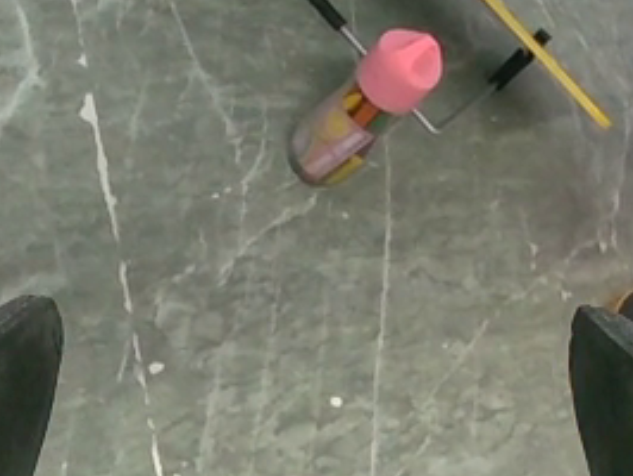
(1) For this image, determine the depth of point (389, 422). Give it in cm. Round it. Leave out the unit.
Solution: 57
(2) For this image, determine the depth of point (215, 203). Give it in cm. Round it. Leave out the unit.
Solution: 57
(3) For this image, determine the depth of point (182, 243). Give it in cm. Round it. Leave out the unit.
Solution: 55
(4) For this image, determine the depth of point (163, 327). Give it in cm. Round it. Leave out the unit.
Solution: 52
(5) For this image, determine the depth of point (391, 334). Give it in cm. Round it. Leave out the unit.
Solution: 60
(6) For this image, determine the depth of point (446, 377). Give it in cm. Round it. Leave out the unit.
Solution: 60
